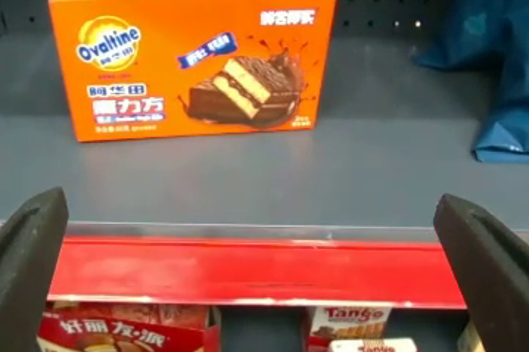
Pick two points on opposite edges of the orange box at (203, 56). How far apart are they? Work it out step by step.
Real size ≈ 18.0 cm
Edge pixels: (60, 59), (325, 54)
Size in pixels = √((325 − 60)² + (59 − 54)²) = 265 px
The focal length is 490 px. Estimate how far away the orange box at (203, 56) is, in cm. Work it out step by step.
Depth = focal length × real size / size in pixels = 490 × 18.0 / 265 = 33.3 cm
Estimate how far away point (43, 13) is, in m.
0.489
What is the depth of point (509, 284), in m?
0.091
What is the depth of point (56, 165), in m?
0.336
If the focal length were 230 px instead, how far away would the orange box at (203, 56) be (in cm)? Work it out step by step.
Depth = focal length × real size / size in pixels = 230 × 18.0 / 265 = 15.6 cm
